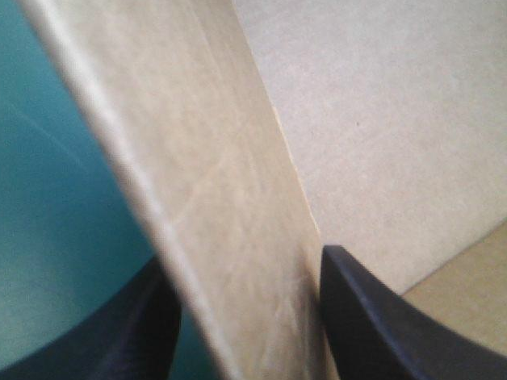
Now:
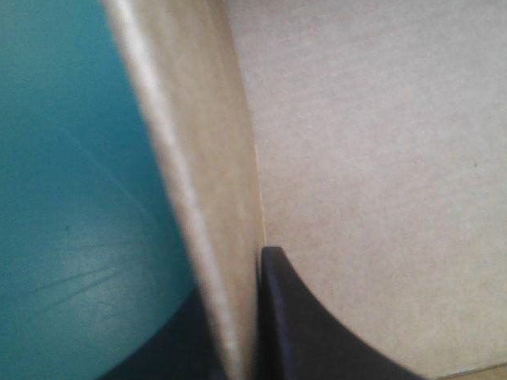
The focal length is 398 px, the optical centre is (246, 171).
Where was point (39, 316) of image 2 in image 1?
out of view
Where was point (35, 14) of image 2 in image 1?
out of view
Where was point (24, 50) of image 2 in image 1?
out of view
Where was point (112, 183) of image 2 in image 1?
[35, 129]
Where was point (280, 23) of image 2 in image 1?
out of view
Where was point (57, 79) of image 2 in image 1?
out of view
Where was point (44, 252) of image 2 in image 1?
out of view
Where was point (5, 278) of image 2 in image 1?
out of view
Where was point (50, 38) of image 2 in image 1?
out of view
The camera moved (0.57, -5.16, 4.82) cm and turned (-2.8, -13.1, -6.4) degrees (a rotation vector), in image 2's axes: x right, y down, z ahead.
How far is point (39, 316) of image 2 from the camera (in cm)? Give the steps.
In image 1: out of view, so can't triangulate
Depth by eye ≈ 20.7 cm
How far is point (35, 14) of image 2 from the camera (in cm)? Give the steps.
In image 1: out of view, so can't triangulate
Depth by eye ≈ 19.4 cm
